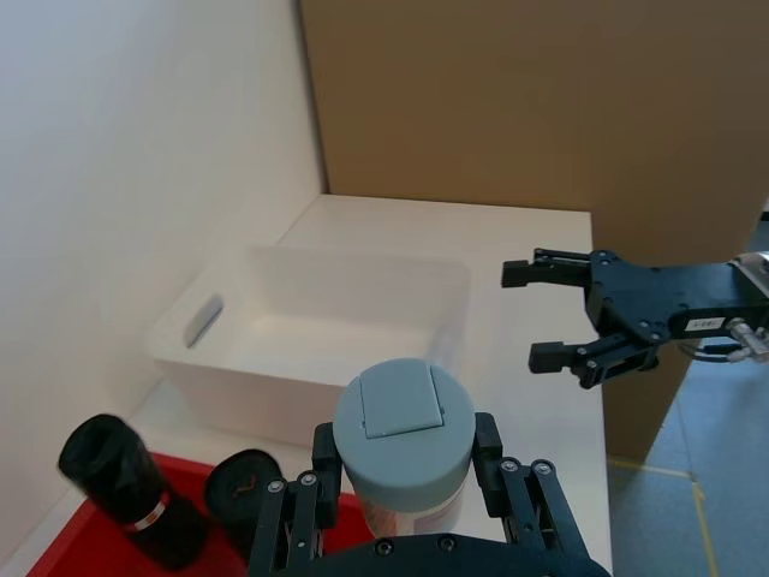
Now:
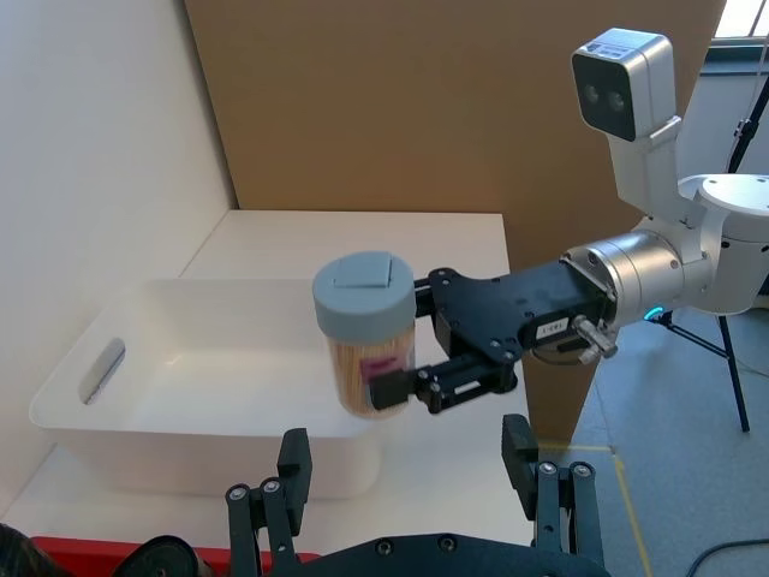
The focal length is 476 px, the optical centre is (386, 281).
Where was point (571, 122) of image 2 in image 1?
[674, 120]
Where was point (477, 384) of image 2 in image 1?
moved
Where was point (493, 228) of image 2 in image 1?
[580, 225]
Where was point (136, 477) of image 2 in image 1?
[225, 416]
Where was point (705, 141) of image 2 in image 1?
out of view
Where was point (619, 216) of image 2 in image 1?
[720, 224]
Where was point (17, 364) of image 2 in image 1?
[136, 306]
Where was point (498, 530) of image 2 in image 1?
hidden
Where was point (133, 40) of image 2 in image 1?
[253, 29]
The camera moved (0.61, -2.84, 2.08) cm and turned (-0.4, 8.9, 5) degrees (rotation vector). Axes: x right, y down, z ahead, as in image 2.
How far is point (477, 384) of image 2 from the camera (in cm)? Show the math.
Match in image 1: it moved, so can't triangulate
Depth ≈ 24.5 cm
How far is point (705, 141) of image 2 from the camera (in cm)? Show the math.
Match in image 1: out of view, so can't triangulate
Depth ≈ 181.7 cm
